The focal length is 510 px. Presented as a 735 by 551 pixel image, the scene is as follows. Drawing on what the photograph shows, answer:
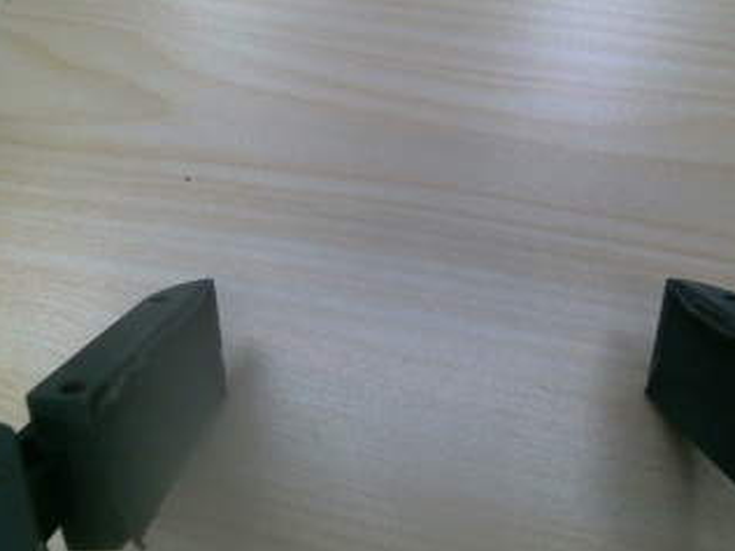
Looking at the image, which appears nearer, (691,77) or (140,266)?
(140,266)

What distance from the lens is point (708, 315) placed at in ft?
0.239

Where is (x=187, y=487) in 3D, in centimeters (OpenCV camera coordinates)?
(-3.3, 3.9, 9.5)

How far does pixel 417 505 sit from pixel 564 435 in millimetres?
31

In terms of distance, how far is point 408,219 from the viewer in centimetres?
12.0

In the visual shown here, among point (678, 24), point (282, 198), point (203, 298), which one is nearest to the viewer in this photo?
point (203, 298)

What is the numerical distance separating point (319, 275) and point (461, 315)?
0.107ft

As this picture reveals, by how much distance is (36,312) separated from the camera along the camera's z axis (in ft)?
0.370

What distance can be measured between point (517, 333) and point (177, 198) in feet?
0.283

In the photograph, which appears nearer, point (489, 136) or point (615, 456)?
point (615, 456)

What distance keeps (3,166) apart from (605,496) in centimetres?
15.8

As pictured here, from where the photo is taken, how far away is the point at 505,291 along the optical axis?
11.1 cm

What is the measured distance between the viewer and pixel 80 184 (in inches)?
5.07

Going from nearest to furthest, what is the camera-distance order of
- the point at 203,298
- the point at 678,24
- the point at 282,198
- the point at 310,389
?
the point at 203,298, the point at 310,389, the point at 282,198, the point at 678,24

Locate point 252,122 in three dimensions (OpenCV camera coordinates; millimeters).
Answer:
(-31, -41, 137)

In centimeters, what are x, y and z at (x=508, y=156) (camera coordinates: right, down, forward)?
(3.6, -3.1, 12.8)

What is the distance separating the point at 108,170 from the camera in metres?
0.130

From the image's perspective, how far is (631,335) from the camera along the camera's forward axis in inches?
4.12

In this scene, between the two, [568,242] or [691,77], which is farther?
[691,77]

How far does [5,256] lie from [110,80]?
5.8cm

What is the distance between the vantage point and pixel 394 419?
0.099 meters

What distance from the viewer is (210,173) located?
0.129 m

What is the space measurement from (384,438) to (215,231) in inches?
2.44
